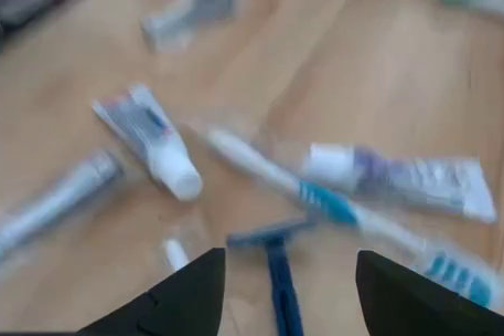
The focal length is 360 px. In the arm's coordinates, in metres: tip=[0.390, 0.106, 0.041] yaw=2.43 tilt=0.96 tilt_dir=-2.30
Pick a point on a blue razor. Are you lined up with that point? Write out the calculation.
Blue razor: at (282, 284)
Going straight down, the gripper lands at: (287, 310)
Gap right in the image ≈ -0.002 m
Gap up in the image ≈ 0.011 m
Image right, in the arm's axes = (cos(yaw), sin(yaw)) = (cos(2.43), sin(2.43)) = (-0.757, 0.653)
Image up, in the arm's axes = (-sin(yaw), cos(yaw)) = (-0.653, -0.757)
Move = gap right × image right + gap up × image up = -0.002 × (-0.757, 0.653) + 0.011 × (-0.653, -0.757) = (-0.006, -0.010) m
New position = tip + move = (0.390, 0.106) + (-0.006, -0.010) = (0.384, 0.096) m
Distance to move = √((-0.006)² + (-0.010)²) = 0.012 m
Lined up (within 0.02 m)? 0.012 < 0.02, so yes
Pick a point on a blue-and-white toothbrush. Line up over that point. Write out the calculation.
Blue-and-white toothbrush: at (357, 216)
Going straight down, the gripper lands at: (287, 310)
Gap right in the image ≈ 0.034 m
Gap up in the image ≈ 0.044 m
Image right, in the arm's axes = (cos(yaw), sin(yaw)) = (cos(2.43), sin(2.43)) = (-0.757, 0.653)
Image up, in the arm's axes = (-sin(yaw), cos(yaw)) = (-0.653, -0.757)
Move = gap right × image right + gap up × image up = 0.034 × (-0.757, 0.653) + 0.044 × (-0.653, -0.757) = (-0.054, -0.011) m
New position = tip + move = (0.390, 0.106) + (-0.054, -0.011) = (0.336, 0.095) m
Distance to move = √((-0.054)² + (-0.011)²) = 0.055 m
Lined up to begin with (within 0.02 m)? 0.055 ≥ 0.02, so no
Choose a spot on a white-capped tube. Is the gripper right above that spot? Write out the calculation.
White-capped tube: at (153, 139)
Going straight down, the gripper lands at: (287, 310)
Gap right in the image ≈ -0.065 m
Gap up in the image ≈ 0.077 m
Image right, in the arm's axes = (cos(yaw), sin(yaw)) = (cos(2.43), sin(2.43)) = (-0.757, 0.653)
Image up, in the arm's axes = (-sin(yaw), cos(yaw)) = (-0.653, -0.757)
Move = gap right × image right + gap up × image up = -0.065 × (-0.757, 0.653) + 0.077 × (-0.653, -0.757) = (-0.001, -0.101) m
New position = tip + move = (0.390, 0.106) + (-0.001, -0.101) = (0.389, 0.005) m
Distance to move = √((-0.001)² + (-0.101)²) = 0.101 m
Lined up (within 0.02 m)? 0.101 ≥ 0.02, so no
